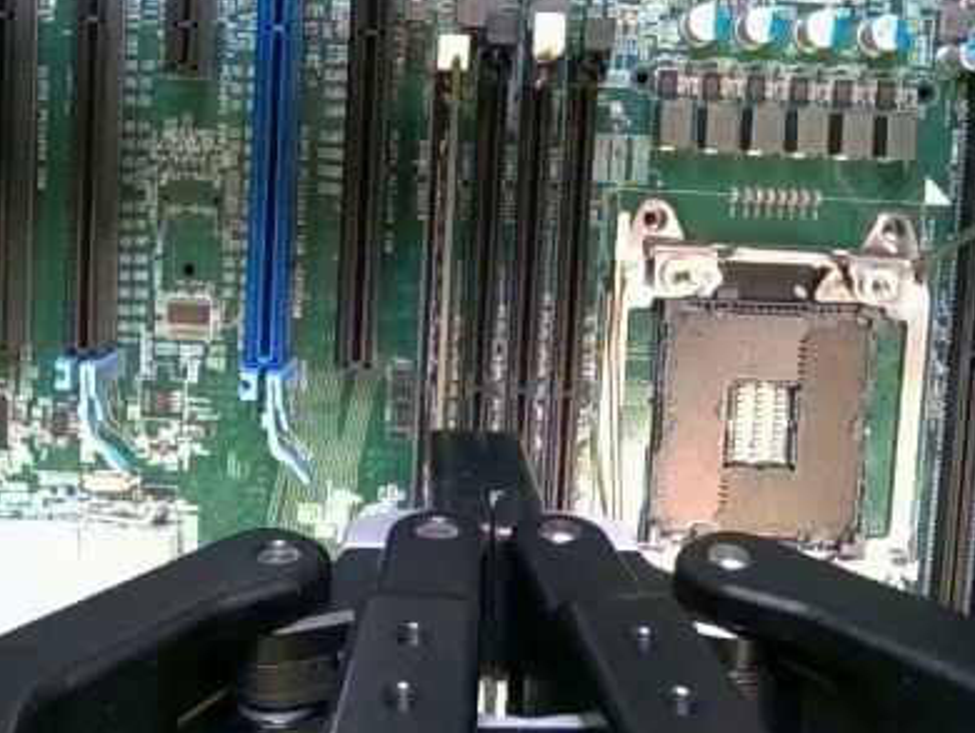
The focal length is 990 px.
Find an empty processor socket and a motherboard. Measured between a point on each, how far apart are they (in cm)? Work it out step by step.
Empty processor socket: pixel (773, 384), depth ≈ 22.9 cm
Motherboard: pixel (196, 271), depth ≈ 23.0 cm
Gap across the image ≈ 13.7 cm
Depth gap = 23.0 - 22.9 = 0.1 cm
Straight-line distance = √(gap across the image² + depth gap²) = √(13.7² + 0.1²) = 13.7 cm
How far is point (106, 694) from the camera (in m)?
0.09
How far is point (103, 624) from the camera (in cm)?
9.4
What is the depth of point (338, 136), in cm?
22.8
